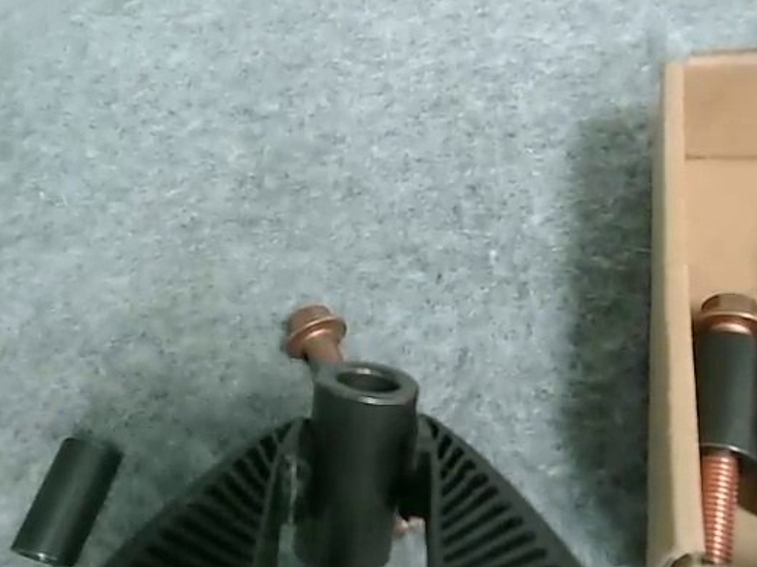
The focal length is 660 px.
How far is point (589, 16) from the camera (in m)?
0.286
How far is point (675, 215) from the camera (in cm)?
17.2
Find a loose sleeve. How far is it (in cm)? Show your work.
Pixel: (67, 500)
Endpoints: (40, 486), (98, 513)
Size in the image = sqrt((98 - 40)^2 + (513 - 486)^2) = 64 px
True size ≈ 1.8 cm
Distance = focal length * true size / size in the image = 660 * 1.8 / 64 = 18.6 cm
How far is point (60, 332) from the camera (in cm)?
23.6
